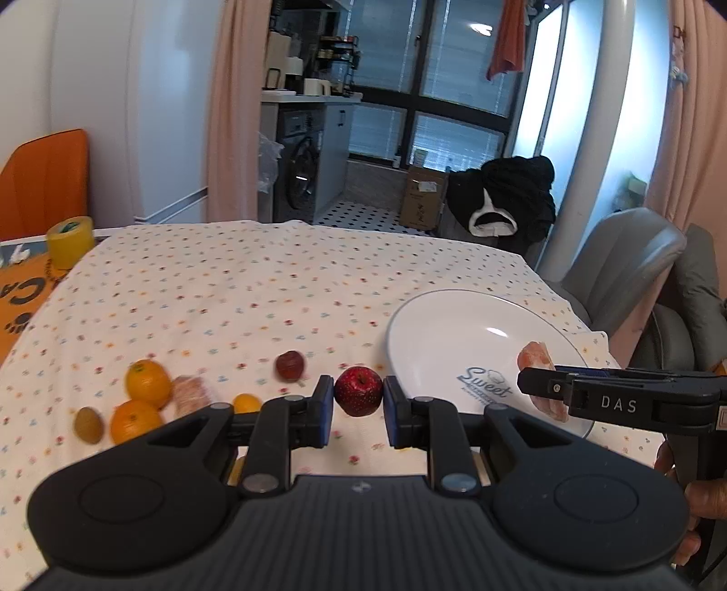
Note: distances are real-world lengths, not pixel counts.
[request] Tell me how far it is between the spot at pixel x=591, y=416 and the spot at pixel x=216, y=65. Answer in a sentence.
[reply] The distance from the spot at pixel x=591, y=416 to the spot at pixel x=216, y=65 is 49.4 in.
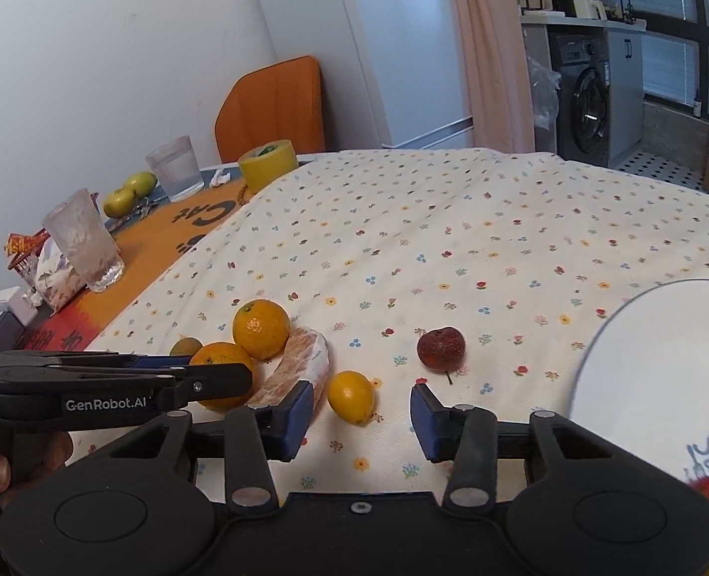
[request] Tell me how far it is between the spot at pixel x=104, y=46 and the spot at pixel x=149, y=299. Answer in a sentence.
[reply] The distance from the spot at pixel x=104, y=46 to the spot at pixel x=149, y=299 is 43.7 in.
